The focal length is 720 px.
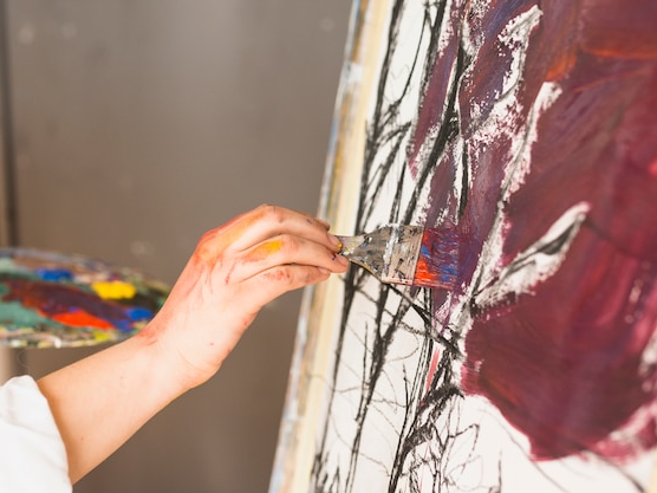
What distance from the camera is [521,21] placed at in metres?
0.52

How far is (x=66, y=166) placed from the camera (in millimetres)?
1991

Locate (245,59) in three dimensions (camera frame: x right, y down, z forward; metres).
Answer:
(-0.20, -0.44, 1.68)

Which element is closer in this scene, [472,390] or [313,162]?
[472,390]

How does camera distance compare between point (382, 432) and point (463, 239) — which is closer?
point (463, 239)

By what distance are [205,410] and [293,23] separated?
100 centimetres

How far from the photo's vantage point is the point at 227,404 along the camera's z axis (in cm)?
186

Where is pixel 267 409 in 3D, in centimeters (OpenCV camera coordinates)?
(-15, 41, 181)

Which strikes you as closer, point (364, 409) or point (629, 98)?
point (629, 98)

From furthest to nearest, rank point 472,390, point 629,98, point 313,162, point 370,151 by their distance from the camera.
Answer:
1. point 313,162
2. point 370,151
3. point 472,390
4. point 629,98

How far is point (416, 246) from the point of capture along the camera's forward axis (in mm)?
598

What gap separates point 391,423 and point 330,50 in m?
1.10

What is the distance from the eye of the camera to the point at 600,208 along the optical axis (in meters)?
0.39

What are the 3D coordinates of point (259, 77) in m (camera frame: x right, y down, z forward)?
(-0.16, -0.39, 1.68)

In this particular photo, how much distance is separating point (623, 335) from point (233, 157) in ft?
4.78

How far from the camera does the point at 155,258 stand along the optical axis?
1916mm

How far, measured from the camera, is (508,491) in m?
0.45

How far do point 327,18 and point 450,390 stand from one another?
119cm

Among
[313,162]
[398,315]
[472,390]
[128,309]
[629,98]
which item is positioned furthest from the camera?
[313,162]

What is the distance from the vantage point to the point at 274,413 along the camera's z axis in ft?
5.93

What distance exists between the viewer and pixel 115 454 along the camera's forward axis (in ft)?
6.43

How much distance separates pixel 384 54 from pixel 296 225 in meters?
0.28

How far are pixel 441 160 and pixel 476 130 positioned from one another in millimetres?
70
